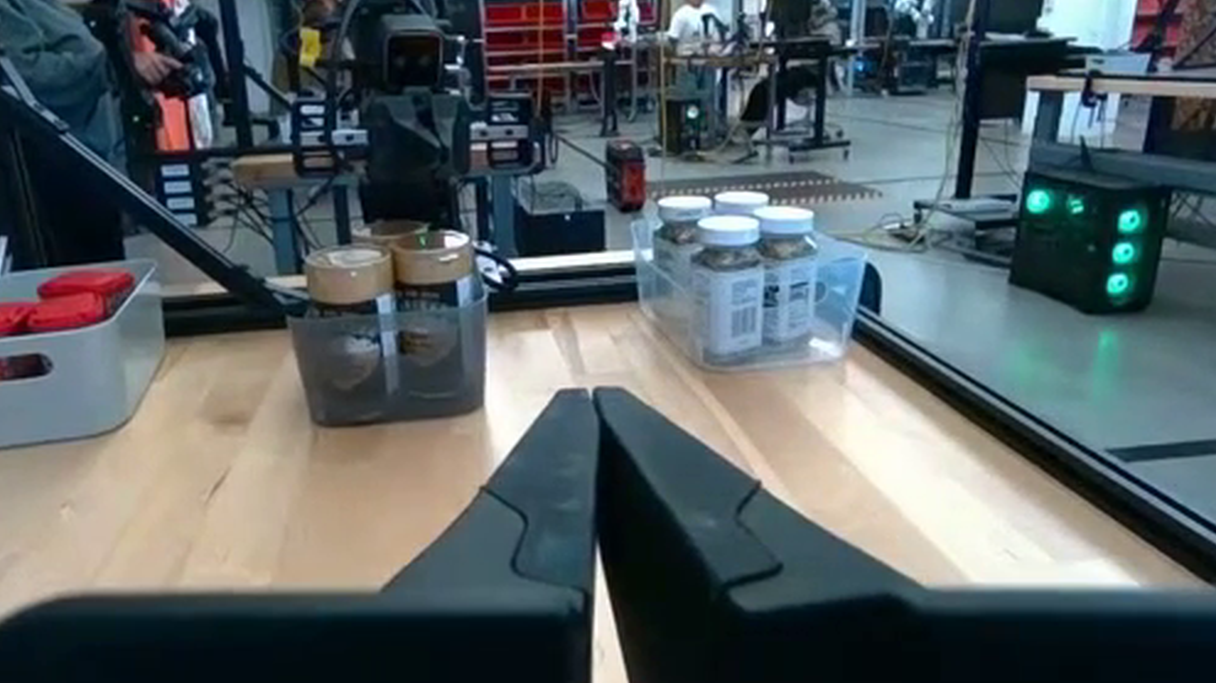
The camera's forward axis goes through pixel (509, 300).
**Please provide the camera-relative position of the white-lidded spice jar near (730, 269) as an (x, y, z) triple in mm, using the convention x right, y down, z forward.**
(164, -25, 587)

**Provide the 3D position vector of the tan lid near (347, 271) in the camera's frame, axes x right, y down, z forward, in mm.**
(-103, -21, 523)

